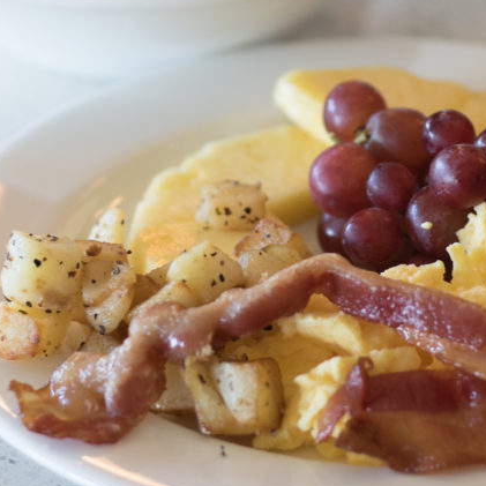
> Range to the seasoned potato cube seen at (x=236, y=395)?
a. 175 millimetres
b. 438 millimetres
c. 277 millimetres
b
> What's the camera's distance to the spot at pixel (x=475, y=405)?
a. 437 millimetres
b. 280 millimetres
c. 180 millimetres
a
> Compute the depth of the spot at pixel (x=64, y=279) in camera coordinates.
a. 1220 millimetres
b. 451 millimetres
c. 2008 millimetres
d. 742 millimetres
b
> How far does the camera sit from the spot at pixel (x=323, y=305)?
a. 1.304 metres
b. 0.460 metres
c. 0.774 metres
b
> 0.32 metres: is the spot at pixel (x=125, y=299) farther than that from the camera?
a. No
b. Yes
b
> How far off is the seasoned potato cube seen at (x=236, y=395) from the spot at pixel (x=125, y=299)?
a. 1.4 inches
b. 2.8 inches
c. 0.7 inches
a
